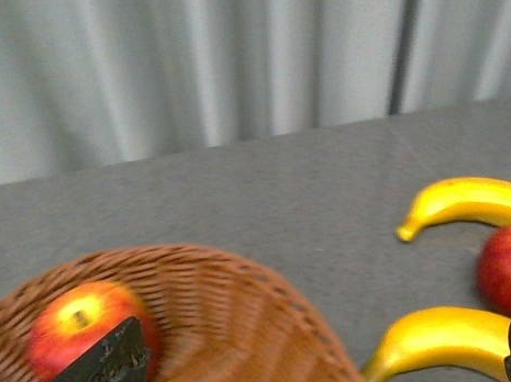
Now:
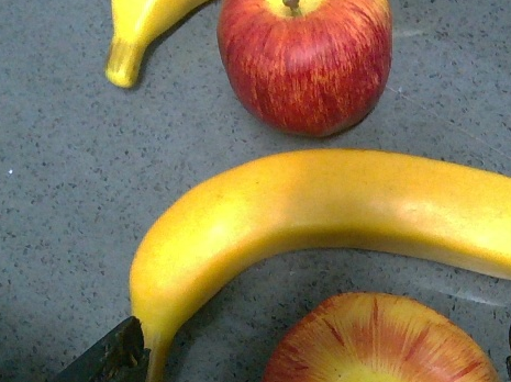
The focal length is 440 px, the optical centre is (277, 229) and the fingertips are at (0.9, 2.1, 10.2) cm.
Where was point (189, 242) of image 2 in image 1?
[431, 330]
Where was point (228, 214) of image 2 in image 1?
[459, 328]
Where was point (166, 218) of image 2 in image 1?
[421, 313]
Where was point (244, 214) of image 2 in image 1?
[469, 333]
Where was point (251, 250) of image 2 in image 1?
[460, 355]
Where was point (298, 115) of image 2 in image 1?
out of view
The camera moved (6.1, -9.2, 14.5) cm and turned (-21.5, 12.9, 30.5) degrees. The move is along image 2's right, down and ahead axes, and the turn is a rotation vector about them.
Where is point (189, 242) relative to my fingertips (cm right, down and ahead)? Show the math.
In image 1: (431, 330)
Lens distortion: small
Corrected for the turn = (431, 330) rotated by (21.5, -12.9, -30.5) degrees = (317, 105)
Parallax in y = 105 − 242 = -137 px
Pixels from centre = 105 − 229 = -124 px
Depth = (focal length × move down − pixels from centre × move ahead) / parallax = (440 × (-9.2) − (-124) × 14.5) / (-137) = (-4048 − (-1798)) / (-137) = -2250 / (-137) = 16.4 cm
Right of the camera = (x − centre x) × depth / focal length = (189 − 277) × 16.4 / 440 = -3.3 cm
Down from the camera = (y − centre y) × depth / focal length = (242 − 229) × 16.4 / 440 = 0.5 cm
From the fingertips = (right, down, depth) − fingertips = (-3.3, 0.5, 16.4) − (0.9, 2.1, 10.2) = (-4.2, -1.6, 6.2) cm
Between the fingers? no
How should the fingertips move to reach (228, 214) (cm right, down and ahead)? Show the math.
In image 1: (459, 328)
Lens distortion: small
Corrected for the turn = (459, 328) rotated by (21.5, -12.9, -30.5) degrees = (338, 90)
Parallax in y = 90 − 214 = -124 px
Pixels from centre = 90 − 229 = -139 px
Depth = (focal length × move down − pixels from centre × move ahead) / parallax = (440 × (-9.2) − (-139) × 14.5) / (-124) = (-4048 − (-2015.5)) / (-124) = -2032.5 / (-124) = 16.4 cm
Right of the camera = (x − centre x) × depth / focal length = (228 − 277) × 16.4 / 440 = -1.8 cm
Down from the camera = (y − centre y) × depth / focal length = (214 − 229) × 16.4 / 440 = -0.6 cm
From the fingertips = (right, down, depth) − fingertips = (-1.8, -0.6, 16.4) − (0.9, 2.1, 10.2) = (-2.7, -2.7, 6.2) cm
Between the fingers? no
